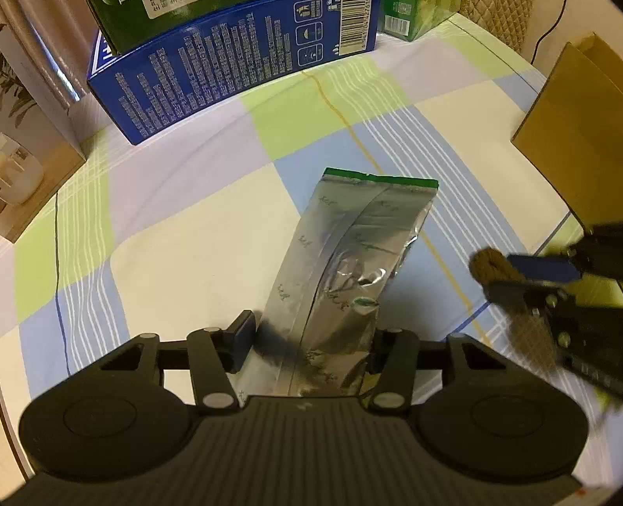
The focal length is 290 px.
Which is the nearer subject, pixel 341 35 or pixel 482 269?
pixel 482 269

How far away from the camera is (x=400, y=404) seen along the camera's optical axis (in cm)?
6.0

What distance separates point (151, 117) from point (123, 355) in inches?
8.05

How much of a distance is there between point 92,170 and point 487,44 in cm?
52.3

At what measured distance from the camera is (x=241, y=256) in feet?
0.589

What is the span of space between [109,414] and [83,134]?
1.050 feet

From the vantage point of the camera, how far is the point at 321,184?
18.5 centimetres

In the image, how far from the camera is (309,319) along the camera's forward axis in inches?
5.01

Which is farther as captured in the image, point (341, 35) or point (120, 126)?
point (341, 35)

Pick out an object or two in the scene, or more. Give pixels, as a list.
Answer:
- silver foil bag (351, 265)

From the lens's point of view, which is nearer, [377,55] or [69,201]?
[69,201]

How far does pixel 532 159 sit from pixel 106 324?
1.239 feet

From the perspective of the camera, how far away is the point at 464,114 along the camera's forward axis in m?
0.227

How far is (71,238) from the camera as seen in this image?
18.4 cm

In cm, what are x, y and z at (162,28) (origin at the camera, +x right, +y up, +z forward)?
(-10.4, 15.8, 14.0)

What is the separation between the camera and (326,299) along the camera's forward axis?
0.128 m

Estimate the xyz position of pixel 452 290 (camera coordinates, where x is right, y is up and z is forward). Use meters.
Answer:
(0.090, -0.024, 0.170)

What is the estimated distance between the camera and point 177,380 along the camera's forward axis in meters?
0.150
